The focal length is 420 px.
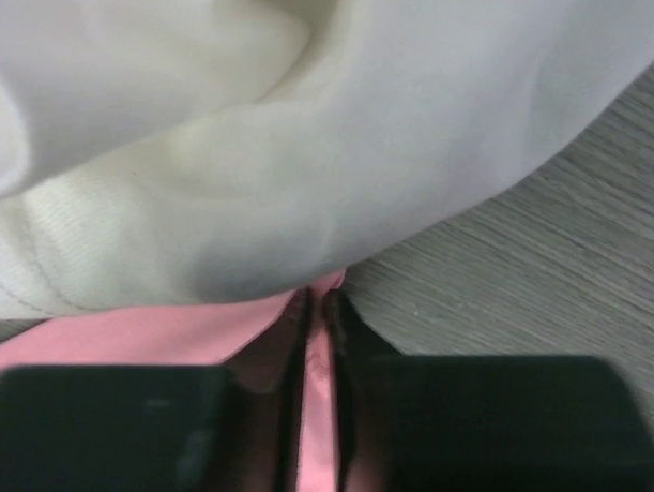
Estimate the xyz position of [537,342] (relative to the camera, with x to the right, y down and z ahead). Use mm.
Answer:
(80, 36, 157)

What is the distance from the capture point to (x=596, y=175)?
138 mm

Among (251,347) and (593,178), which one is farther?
(593,178)

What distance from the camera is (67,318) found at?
0.526 ft

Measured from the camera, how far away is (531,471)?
0.029 metres

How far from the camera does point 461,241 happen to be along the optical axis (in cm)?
14.6

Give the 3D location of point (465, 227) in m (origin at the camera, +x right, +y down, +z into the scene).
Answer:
(0.048, -0.006, 0.145)

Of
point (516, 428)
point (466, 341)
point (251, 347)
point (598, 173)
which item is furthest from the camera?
point (466, 341)

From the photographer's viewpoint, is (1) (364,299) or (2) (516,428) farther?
(1) (364,299)

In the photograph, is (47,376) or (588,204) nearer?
(47,376)

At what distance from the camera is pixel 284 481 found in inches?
2.76

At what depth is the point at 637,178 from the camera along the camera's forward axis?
13.8 centimetres

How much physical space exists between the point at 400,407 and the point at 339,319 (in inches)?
3.13

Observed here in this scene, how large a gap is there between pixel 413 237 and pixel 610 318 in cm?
8.1

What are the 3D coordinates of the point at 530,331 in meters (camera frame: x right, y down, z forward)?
(0.076, 0.032, 0.156)

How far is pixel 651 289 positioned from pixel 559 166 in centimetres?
6.0

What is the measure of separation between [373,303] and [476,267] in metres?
0.039

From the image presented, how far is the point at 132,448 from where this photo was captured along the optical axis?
30 mm

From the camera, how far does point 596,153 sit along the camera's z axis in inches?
5.36

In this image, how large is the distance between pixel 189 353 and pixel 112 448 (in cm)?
14.1

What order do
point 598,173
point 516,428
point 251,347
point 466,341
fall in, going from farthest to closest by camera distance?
point 466,341 > point 598,173 > point 251,347 > point 516,428

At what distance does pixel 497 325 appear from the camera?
6.13 inches

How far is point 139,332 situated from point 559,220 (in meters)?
0.159
